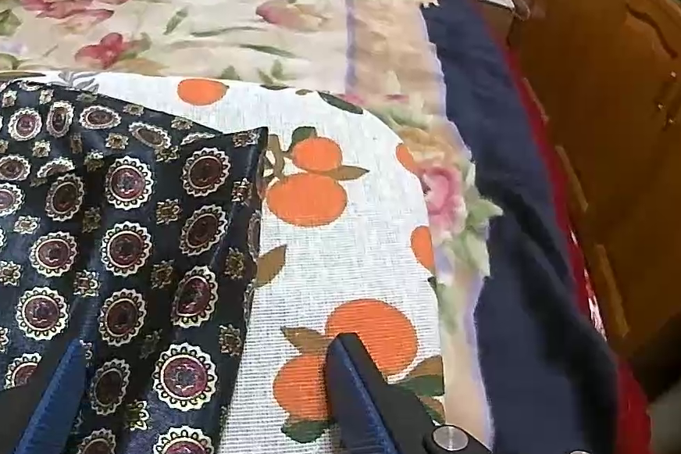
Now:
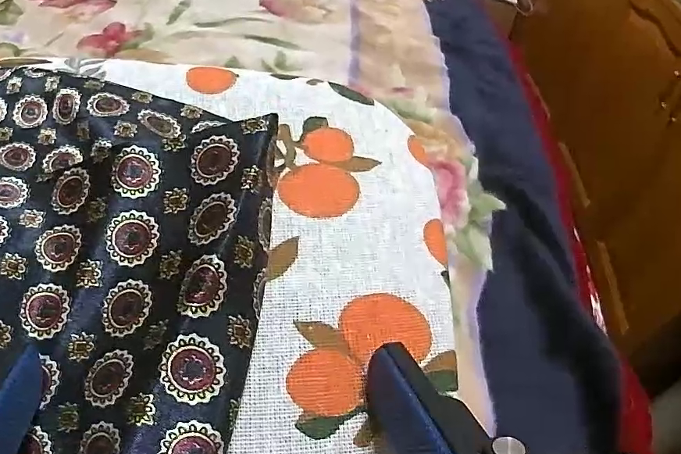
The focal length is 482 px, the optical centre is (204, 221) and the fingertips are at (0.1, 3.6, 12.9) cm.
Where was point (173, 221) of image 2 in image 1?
[165, 231]
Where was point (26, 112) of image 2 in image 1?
[21, 125]
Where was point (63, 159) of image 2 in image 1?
[57, 170]
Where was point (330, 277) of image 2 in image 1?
[317, 284]
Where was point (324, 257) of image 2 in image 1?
[311, 264]
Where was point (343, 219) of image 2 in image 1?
[330, 227]
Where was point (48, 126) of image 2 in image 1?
[42, 139]
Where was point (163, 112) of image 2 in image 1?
[154, 124]
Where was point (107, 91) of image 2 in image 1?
[99, 104]
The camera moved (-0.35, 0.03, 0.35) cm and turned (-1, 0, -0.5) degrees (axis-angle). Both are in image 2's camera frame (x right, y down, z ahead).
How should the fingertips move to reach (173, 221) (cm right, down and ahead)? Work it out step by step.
Match in image 1: (165, 231)
Lens distortion: too large to triangulate
Depth ≈ 12.9 cm
Right of the camera = (x − centre x) × depth ÷ focal length = (173 − 204) × 12.9 ÷ 482 = -0.8 cm
Down from the camera = (y − centre y) × depth ÷ focal length = (221 − 221) × 12.9 ÷ 482 = 0.0 cm
From the fingertips = (right, down, depth) − fingertips = (-0.8, 0.0, 12.9) − (0.1, 3.6, 12.9) = (-0.9, -3.6, 0.0) cm
Between the fingers? no
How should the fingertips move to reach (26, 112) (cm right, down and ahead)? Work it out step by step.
Match in image 1: (21, 125)
Lens distortion: too large to triangulate
Depth ≈ 16.2 cm
Right of the camera ≈ -6.4 cm
Down from the camera ≈ -3.9 cm
From the fingertips = (right, down, depth) − fingertips = (-6.4, -3.9, 16.2) − (0.1, 3.6, 12.9) = (-6.5, -7.5, 3.3) cm
Between the fingers? no
